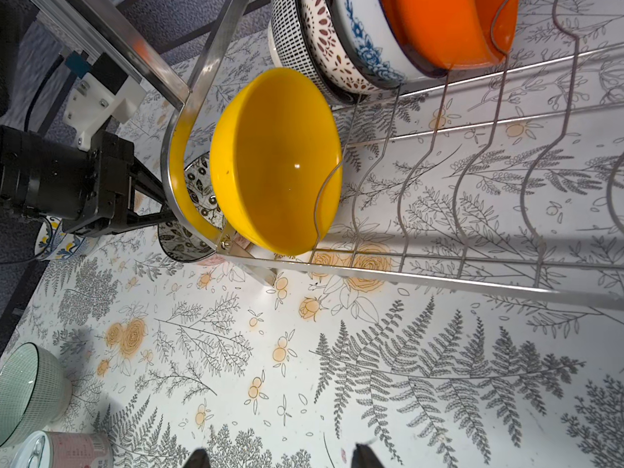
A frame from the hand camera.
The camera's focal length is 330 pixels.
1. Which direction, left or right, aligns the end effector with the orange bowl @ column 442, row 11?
right
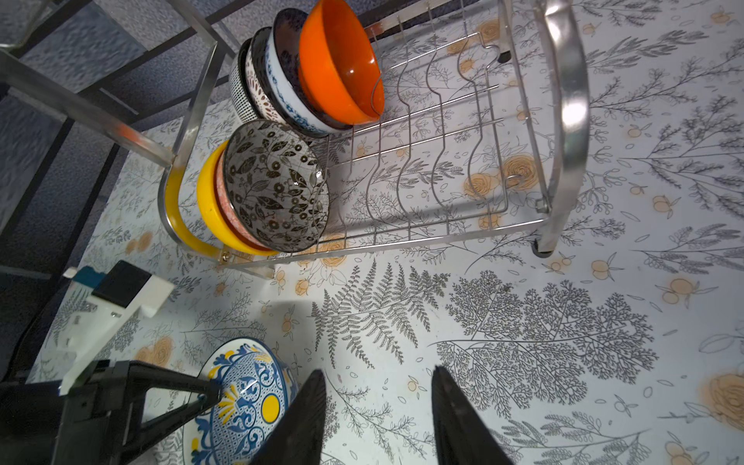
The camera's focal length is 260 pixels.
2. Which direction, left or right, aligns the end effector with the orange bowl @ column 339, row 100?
left
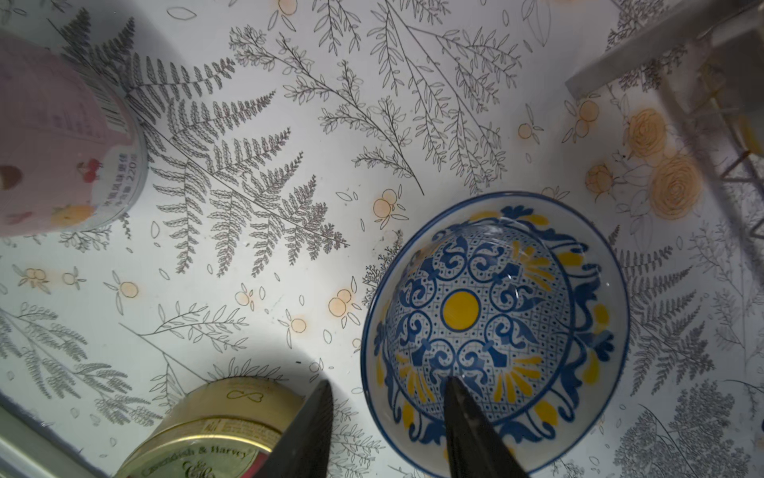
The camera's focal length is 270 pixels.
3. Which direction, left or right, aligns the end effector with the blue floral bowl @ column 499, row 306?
right
